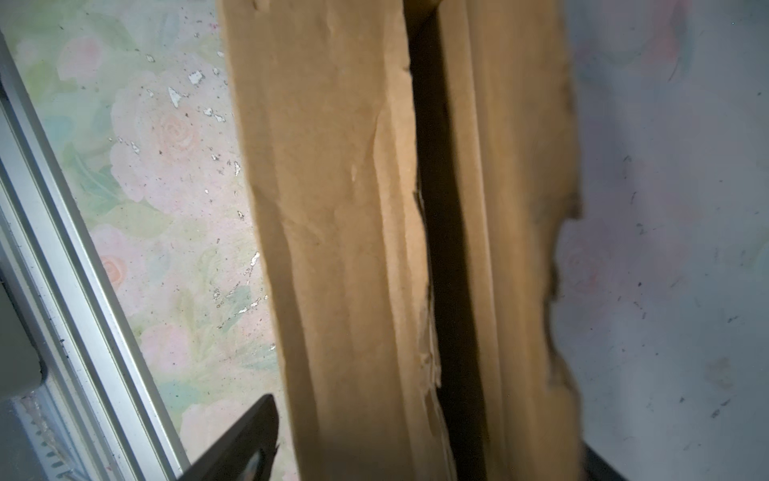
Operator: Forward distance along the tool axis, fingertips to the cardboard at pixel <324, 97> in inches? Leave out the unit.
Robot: 0.8
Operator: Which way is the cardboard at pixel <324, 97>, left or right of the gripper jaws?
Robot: left
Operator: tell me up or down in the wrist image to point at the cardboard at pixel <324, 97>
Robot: up
